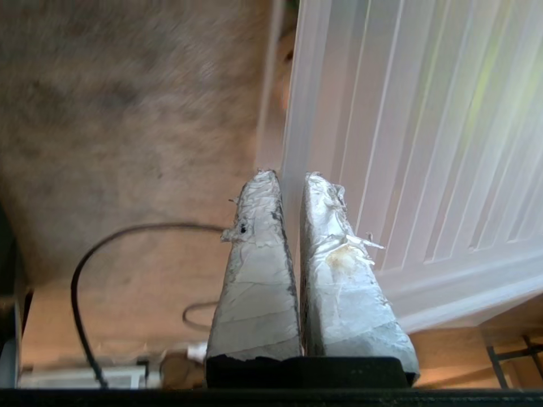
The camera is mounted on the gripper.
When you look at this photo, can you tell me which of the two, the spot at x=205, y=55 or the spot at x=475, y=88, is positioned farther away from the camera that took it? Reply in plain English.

Looks like the spot at x=205, y=55.

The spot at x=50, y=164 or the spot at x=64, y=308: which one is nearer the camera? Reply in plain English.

The spot at x=50, y=164 is in front.

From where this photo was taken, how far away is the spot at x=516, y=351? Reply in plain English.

Estimated at 1662 millimeters.

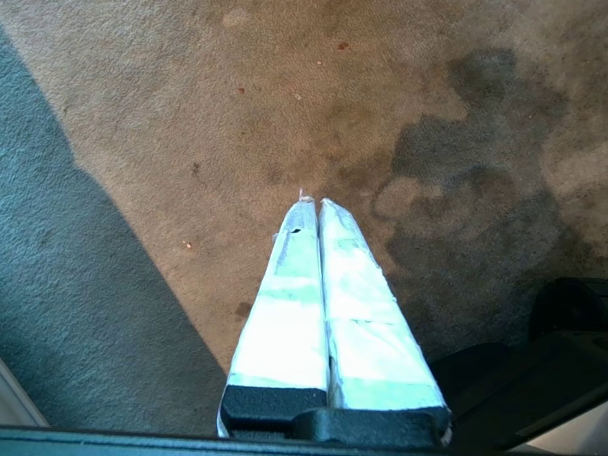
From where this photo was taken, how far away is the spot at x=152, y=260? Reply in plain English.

Estimated at 505 millimeters.

